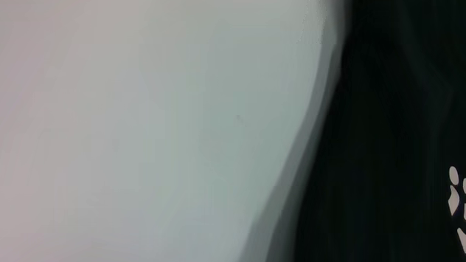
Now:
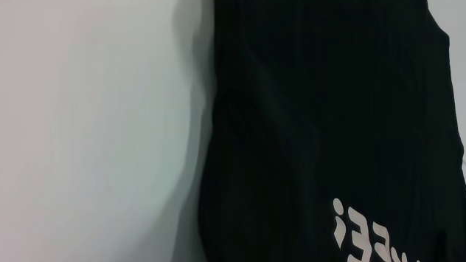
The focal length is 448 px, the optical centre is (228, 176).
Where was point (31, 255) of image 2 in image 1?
[166, 165]
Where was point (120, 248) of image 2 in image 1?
[243, 175]
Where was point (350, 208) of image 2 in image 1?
[465, 180]
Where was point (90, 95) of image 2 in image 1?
[230, 14]
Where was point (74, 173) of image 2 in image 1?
[209, 91]
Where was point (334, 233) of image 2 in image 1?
[447, 202]
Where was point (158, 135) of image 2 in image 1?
[288, 67]
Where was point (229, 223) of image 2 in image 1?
[349, 170]
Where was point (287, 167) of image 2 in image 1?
[416, 120]
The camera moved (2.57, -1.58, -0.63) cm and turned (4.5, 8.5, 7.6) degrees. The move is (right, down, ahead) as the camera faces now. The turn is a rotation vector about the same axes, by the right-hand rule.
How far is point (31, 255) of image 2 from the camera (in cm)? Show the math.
Same point in image 1: (166, 165)
Lens distortion: small
With the camera's turn undone = (166, 165) rotated by (-4.5, -8.5, -7.6) degrees = (98, 213)
Disparity in x = 98 - 31 = 67 px
Pixels from centre = 98 - 228 = -130 px
Depth = (focal length * move right - pixels from centre * move ahead) / disparity = (448 * 2.57 - (-130) * (-0.63)) / 67 = (1151.36 - 81.9) / 67 = 1069.46 / 67 = 16.0 cm
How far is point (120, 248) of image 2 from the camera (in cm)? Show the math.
Same point in image 1: (243, 175)
Lens distortion: small
With the camera's turn undone = (243, 175) rotated by (-4.5, -8.5, -7.6) degrees = (179, 213)
Disparity in x = 179 - 120 = 59 px
Pixels from centre = 179 - 228 = -49 px
Depth = (focal length * move right - pixels from centre * move ahead) / disparity = (448 * 2.57 - (-49) * (-0.63)) / 59 = (1151.36 - 30.87) / 59 = 1120.49 / 59 = 19.0 cm
